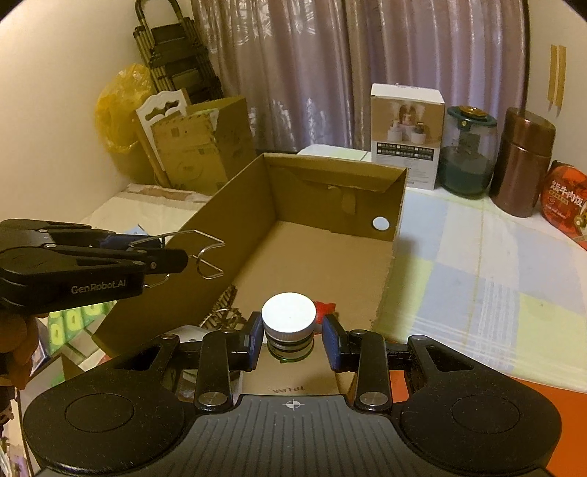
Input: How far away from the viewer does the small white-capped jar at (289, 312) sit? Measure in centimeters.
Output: 13.7 centimeters
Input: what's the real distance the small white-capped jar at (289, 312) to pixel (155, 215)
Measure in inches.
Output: 45.2 inches
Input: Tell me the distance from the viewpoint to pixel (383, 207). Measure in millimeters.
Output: 362 millimeters
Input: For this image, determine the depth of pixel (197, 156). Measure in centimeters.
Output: 107.4 centimeters
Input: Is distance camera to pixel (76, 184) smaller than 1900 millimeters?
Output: yep
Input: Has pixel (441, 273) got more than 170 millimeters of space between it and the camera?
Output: yep
